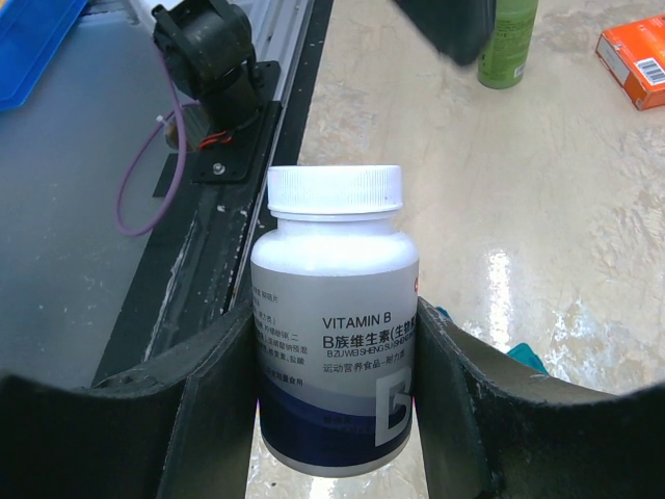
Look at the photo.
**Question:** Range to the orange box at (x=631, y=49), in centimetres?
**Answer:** roughly 40.5 cm

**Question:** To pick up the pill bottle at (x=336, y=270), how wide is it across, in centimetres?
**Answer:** roughly 4.4 cm

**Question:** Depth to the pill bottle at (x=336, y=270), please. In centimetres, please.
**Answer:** roughly 10.0 cm

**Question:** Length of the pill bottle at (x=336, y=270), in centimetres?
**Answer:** roughly 8.4 cm

